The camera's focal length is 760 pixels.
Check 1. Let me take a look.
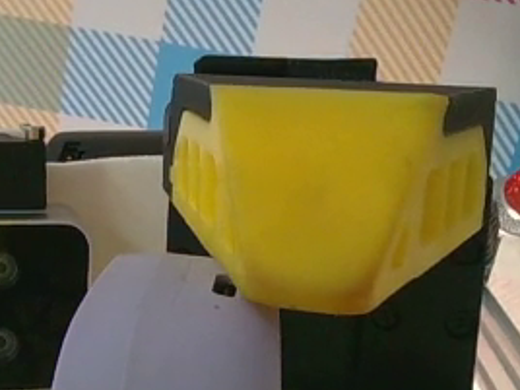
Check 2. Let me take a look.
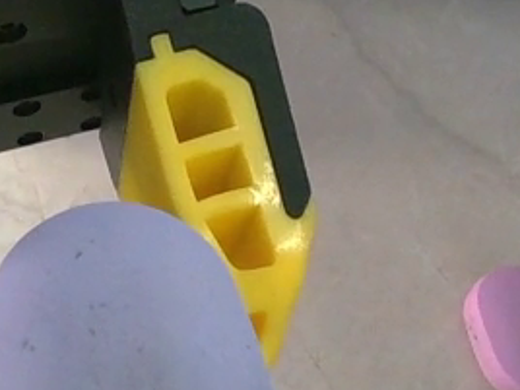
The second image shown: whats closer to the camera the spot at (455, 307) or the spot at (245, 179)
spot at (245, 179)
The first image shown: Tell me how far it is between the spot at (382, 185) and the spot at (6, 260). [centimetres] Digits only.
10
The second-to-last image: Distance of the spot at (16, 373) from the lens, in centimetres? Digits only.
17
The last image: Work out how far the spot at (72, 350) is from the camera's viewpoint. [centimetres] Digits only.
10
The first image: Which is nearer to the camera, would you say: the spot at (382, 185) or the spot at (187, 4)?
spot at (382, 185)
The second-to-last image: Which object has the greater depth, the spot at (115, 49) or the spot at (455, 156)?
spot at (115, 49)
